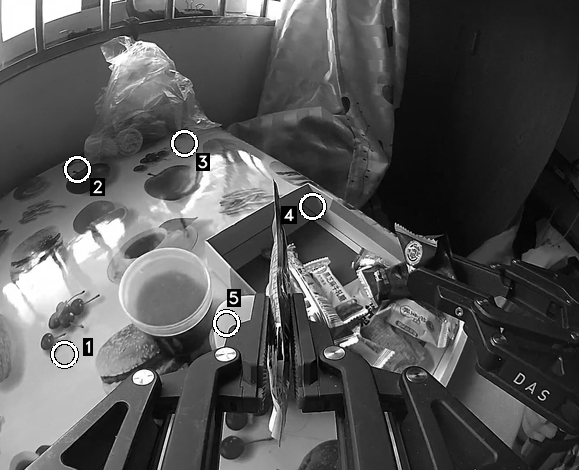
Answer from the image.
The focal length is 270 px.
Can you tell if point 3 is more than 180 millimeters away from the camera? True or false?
True
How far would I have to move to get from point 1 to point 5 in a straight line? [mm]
A straight line from point 1 to point 5 would be 173 millimeters long.
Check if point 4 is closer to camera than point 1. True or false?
False
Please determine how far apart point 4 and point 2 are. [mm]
In the real scene, point 4 and point 2 are separated by 397 millimeters, point to point.
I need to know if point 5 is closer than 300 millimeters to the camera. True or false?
True
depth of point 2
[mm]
The depth of point 2 is 340 millimeters.
